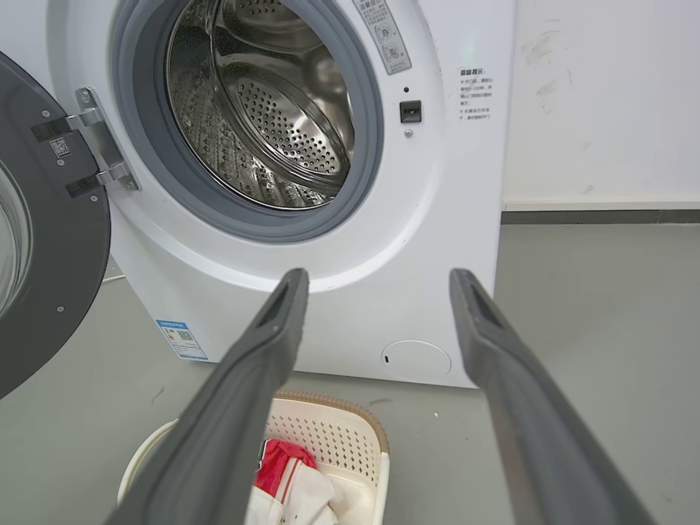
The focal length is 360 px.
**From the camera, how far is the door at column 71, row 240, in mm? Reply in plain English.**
In this image, the depth of the door at column 71, row 240 is roughly 477 millimeters.

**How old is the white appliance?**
I can't tell its age from the photo.

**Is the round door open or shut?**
Open

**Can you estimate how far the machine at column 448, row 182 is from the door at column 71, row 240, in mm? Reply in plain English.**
distance from the door at column 71, row 240 to the machine at column 448, row 182 is roughly 481 millimeters

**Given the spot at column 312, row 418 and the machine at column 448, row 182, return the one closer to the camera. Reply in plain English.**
Comparing the spot at column 312, row 418 with the machine at column 448, row 182, the nearer to the camera is the machine at column 448, row 182.

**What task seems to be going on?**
Doing laundry

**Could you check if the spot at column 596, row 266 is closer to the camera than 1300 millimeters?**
Yes.

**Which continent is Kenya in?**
Africa

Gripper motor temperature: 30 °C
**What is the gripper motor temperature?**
The gripper motor temperature is 30 °C.

